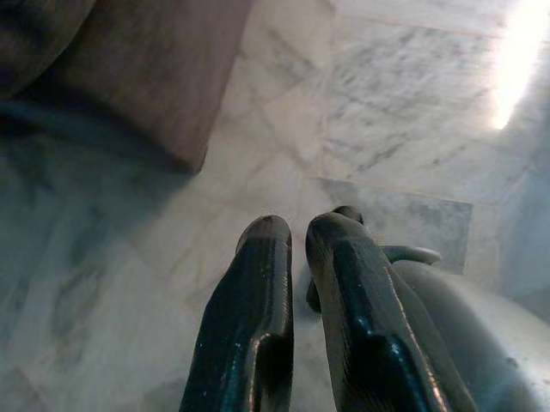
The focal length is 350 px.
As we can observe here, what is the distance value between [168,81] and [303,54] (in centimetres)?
43.8

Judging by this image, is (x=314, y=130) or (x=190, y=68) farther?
(x=314, y=130)

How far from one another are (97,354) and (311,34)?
726 mm

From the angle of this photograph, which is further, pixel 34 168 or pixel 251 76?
pixel 34 168

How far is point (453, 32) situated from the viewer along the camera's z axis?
0.652 m

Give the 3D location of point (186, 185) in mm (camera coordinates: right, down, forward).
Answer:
(-174, -39, 666)

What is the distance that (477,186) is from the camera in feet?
2.073

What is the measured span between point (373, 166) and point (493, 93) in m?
0.259

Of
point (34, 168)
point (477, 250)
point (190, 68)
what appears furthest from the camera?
point (34, 168)

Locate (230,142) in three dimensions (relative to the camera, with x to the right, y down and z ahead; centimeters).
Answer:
(-8.9, -12.1, 66.5)

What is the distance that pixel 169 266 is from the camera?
2.151 feet

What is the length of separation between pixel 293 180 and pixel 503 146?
387mm

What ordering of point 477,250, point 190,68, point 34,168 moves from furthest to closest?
point 34,168 > point 477,250 > point 190,68

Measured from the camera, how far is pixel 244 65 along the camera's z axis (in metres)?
0.673

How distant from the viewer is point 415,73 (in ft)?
2.137

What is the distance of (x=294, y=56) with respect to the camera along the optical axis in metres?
0.669

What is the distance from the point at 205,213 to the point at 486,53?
0.602m

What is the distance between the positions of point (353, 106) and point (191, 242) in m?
0.396

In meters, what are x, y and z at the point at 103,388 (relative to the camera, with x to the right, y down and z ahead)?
(-0.321, 0.336, 0.644)

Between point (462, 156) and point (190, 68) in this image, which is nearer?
point (190, 68)

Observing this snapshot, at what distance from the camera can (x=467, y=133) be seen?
0.638 metres

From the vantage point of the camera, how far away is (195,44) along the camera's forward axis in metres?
0.324

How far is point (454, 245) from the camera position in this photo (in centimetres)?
62.7
